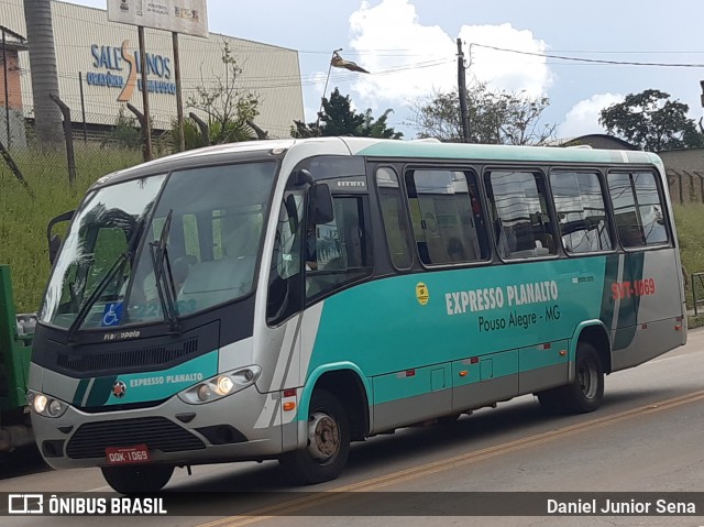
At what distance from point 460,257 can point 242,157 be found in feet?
9.53

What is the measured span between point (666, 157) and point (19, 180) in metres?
56.7

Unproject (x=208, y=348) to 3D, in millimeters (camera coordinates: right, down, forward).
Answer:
(-1105, 652, 9344)

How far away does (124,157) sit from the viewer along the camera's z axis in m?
26.1

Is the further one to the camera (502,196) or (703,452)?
(502,196)

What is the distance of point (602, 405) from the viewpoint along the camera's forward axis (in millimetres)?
14992

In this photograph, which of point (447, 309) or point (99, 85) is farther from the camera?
point (99, 85)

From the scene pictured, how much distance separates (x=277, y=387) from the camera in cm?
949

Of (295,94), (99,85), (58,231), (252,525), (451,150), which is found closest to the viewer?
(252,525)

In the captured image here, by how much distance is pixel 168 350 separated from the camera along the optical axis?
9.41 meters

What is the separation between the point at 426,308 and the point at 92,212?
3.20 m

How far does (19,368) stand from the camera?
12.5 m

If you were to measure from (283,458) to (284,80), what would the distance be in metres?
60.6

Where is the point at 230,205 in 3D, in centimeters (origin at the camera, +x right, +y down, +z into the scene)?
(-101, -48, 1007)

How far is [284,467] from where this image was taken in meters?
9.95

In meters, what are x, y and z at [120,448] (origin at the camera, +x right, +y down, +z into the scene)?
(-1.80, 1.44, 9.43)

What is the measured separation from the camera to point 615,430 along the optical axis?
1237 centimetres

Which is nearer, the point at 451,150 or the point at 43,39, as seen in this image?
the point at 451,150

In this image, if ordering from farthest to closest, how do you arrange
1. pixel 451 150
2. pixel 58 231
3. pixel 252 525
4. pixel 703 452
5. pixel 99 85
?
pixel 99 85 > pixel 58 231 > pixel 451 150 > pixel 703 452 > pixel 252 525

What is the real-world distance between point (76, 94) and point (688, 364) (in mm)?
42689

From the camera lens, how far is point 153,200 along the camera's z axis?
10.3 metres

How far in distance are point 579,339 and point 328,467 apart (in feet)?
16.2

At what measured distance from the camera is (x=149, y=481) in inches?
417
